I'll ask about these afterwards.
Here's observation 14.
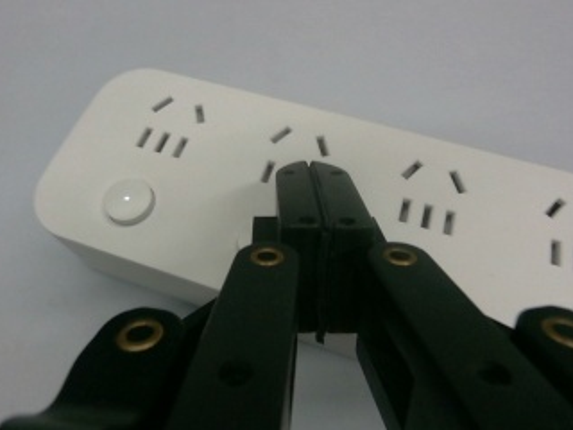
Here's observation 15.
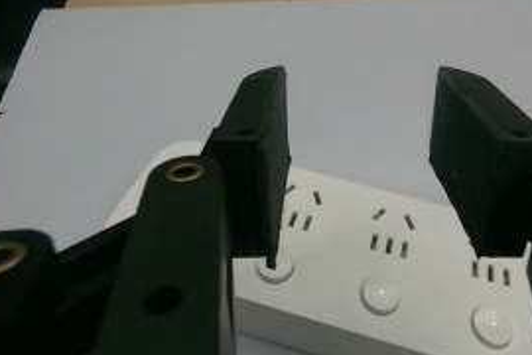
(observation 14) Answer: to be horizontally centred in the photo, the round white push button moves right.
